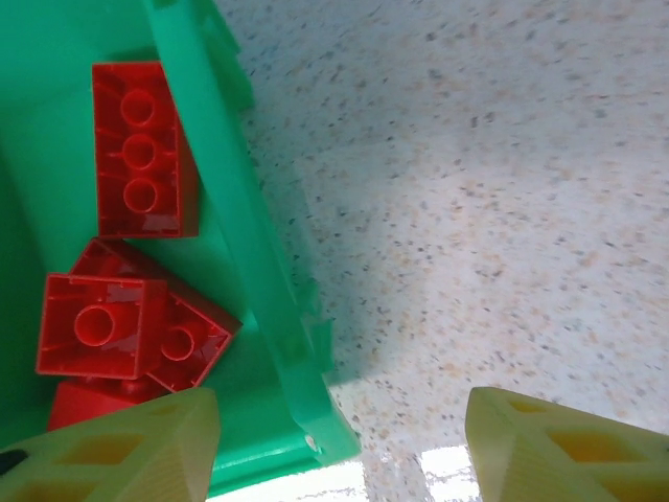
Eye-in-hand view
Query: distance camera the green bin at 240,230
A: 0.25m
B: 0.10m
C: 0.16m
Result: B
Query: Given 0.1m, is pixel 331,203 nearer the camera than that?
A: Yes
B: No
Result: B
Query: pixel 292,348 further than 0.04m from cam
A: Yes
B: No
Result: A
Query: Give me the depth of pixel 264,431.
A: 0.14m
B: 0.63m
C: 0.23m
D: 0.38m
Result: A
